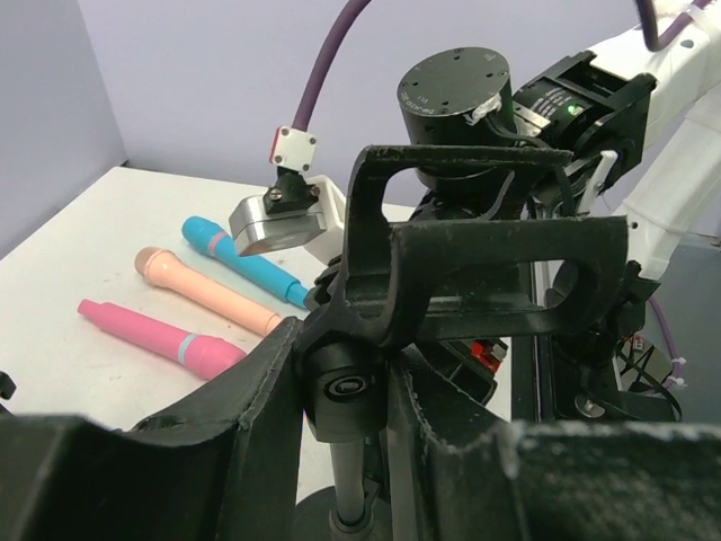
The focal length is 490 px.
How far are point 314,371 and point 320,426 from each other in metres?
0.019

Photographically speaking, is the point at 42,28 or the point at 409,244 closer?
the point at 409,244

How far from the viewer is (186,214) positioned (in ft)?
2.524

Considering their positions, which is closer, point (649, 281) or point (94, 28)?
point (649, 281)

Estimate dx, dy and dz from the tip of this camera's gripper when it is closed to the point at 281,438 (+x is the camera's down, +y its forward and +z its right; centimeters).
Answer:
(1.3, -5.6, -1.1)

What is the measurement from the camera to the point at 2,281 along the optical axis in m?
0.647

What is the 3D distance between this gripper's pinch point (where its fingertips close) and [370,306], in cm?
4.4

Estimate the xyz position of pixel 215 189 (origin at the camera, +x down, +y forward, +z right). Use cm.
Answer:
(-13.6, 82.8, -24.5)

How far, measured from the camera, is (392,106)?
29.43 inches

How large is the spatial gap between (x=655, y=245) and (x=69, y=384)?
2.005 feet

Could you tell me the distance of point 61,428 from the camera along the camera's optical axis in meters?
0.033

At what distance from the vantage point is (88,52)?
785 mm

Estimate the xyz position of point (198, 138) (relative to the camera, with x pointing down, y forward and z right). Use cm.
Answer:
(-23.2, 85.8, -28.3)

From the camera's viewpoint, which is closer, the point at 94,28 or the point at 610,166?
the point at 610,166

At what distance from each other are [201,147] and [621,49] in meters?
0.722

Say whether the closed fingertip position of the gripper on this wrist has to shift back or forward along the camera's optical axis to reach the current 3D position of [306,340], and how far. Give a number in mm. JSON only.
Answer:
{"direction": "back", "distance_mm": 30}

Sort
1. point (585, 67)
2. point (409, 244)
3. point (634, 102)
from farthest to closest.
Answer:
point (585, 67)
point (634, 102)
point (409, 244)

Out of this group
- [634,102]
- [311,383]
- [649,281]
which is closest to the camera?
[311,383]

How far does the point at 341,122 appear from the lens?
0.783 m

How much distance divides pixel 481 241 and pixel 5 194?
0.796 metres

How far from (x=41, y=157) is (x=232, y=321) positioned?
1.377 feet

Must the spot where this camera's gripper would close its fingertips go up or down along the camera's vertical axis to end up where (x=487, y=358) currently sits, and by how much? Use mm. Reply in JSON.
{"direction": "down", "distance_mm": 28}

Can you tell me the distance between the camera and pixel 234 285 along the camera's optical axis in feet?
2.126

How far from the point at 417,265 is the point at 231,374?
0.145ft

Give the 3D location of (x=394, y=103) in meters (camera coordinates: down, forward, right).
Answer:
(-0.254, 0.743, 0.052)

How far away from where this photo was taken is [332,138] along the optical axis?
803 millimetres

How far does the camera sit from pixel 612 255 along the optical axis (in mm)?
92
